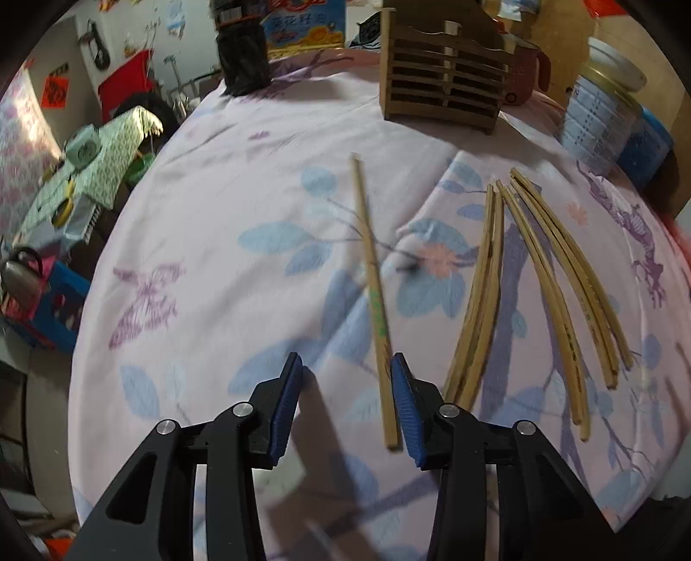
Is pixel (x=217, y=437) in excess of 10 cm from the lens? No
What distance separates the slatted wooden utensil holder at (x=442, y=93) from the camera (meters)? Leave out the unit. 0.215
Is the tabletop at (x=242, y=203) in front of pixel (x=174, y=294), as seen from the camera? No
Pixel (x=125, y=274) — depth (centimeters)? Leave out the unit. 14.8
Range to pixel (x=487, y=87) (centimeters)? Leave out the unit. 19.7
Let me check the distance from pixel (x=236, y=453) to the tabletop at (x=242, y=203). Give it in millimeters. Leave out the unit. 173
